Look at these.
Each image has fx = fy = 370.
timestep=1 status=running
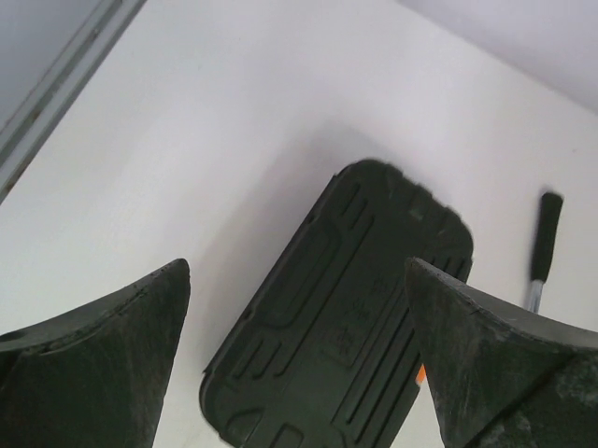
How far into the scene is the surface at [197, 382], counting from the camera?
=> 30.2 cm
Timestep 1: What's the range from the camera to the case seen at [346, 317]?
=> 27.1 cm
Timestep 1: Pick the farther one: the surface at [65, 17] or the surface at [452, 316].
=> The surface at [65, 17]
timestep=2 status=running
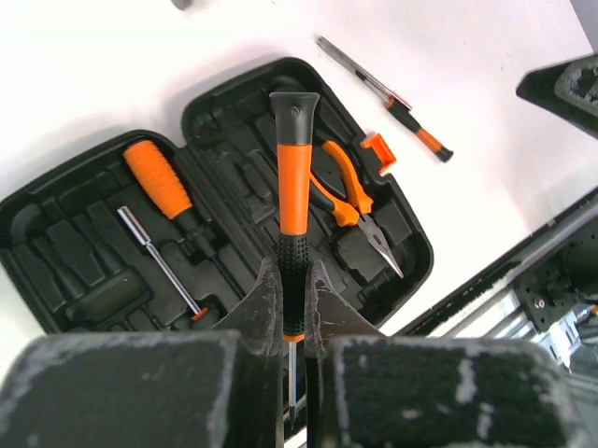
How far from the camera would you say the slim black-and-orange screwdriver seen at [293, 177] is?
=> 12.2 cm
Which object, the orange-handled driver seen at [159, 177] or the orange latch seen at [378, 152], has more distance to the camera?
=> The orange latch
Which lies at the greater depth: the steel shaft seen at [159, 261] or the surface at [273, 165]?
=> The surface at [273, 165]
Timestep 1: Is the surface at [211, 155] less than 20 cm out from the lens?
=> No
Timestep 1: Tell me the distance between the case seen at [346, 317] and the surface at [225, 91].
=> 25.1 cm
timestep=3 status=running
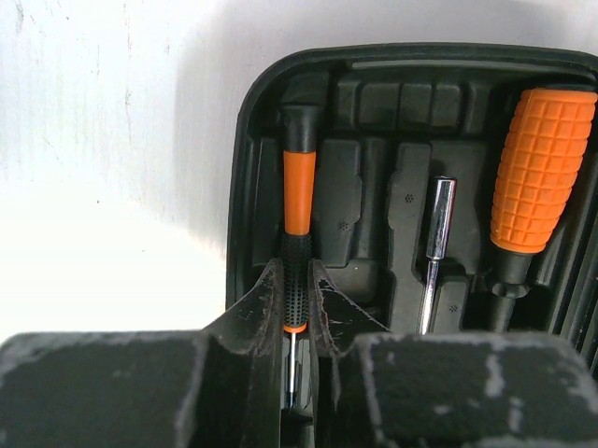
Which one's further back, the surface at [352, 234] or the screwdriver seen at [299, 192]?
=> The surface at [352, 234]
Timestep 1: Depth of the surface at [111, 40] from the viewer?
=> 35.9 cm
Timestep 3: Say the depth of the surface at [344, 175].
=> 14.0 cm
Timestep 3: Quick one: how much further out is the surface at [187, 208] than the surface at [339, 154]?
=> 2.3 cm
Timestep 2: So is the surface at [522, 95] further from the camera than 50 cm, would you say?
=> No
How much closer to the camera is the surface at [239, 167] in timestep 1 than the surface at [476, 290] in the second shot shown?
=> 6.2 cm
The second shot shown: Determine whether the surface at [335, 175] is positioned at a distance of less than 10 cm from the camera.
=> No
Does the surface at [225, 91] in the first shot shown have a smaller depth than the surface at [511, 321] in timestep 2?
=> Yes
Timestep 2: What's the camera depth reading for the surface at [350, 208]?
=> 34.2 cm
